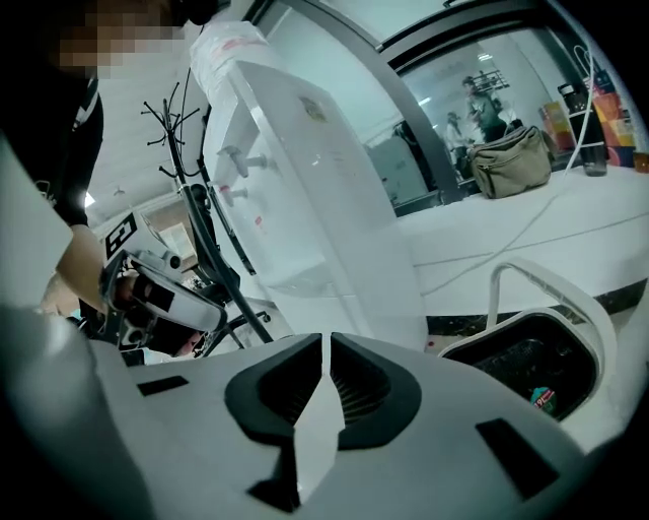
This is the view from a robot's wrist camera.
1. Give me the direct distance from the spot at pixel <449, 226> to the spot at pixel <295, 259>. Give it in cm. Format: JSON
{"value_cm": 38.9}
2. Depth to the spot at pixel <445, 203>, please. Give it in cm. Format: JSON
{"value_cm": 47.1}
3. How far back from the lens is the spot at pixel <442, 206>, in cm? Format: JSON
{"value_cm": 47.9}
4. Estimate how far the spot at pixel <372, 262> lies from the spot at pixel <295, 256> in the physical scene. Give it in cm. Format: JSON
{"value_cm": 14.5}
